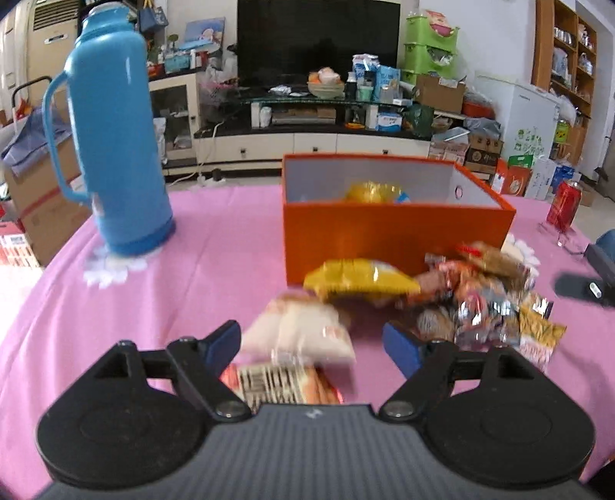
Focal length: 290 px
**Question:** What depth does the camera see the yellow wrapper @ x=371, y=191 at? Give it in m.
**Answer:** 0.363

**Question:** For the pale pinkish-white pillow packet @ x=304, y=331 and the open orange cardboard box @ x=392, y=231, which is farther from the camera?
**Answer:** open orange cardboard box

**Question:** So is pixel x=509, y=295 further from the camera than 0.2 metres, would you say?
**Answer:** Yes

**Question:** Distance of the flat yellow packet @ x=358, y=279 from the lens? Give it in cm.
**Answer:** 22.6

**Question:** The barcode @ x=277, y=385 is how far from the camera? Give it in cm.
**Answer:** 19.6

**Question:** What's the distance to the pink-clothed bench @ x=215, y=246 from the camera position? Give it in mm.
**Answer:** 379

